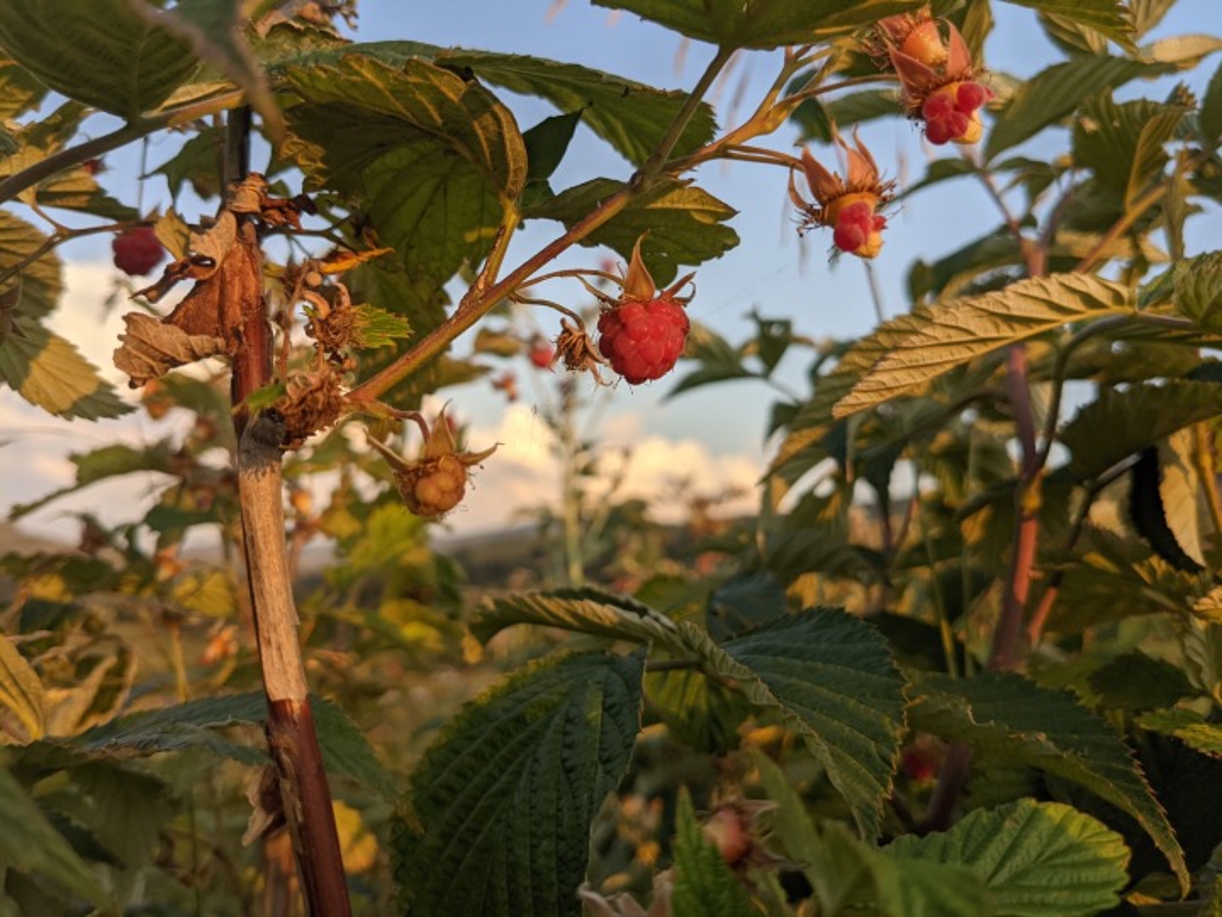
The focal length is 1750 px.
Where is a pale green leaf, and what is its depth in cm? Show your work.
Location: (969, 331)
Edges: (837, 372), (1119, 284)
Span in the image = sqrt((1119 - 837)^2 + (372 - 284)^2) = 295 px
Real span ≈ 6.8 cm
Distance from the camera = focal length * real span / span in the image = 1750 * 6.8 / 295 = 40.3 cm
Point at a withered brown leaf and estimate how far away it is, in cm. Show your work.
Location: (223, 284)
Edges: (211, 337), (236, 218)
Span in the image = sqrt((236 - 211)^2 + (337 - 218)^2) = 122 px
Real span ≈ 2.2 cm
Distance from the camera = focal length * real span / span in the image = 1750 * 2.2 / 122 = 31.6 cm
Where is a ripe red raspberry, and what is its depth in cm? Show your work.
Location: (644, 338)
Edges: (606, 357), (686, 315)
Span in the image = sqrt((686 - 606)^2 + (357 - 315)^2) = 90 px
Real span ≈ 1.7 cm
Distance from the camera = focal length * real span / span in the image = 1750 * 1.7 / 90 = 33.1 cm
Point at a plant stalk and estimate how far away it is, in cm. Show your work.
Location: (277, 598)
Edges: (229, 123), (318, 911)
Span in the image = sqrt((318 - 229)^2 + (911 - 123)^2) = 793 px
Real span ≈ 14.1 cm
Distance from the camera = focal length * real span / span in the image = 1750 * 14.1 / 793 = 31.1 cm
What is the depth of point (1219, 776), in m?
0.41
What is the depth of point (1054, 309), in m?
0.41
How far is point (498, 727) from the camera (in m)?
0.37
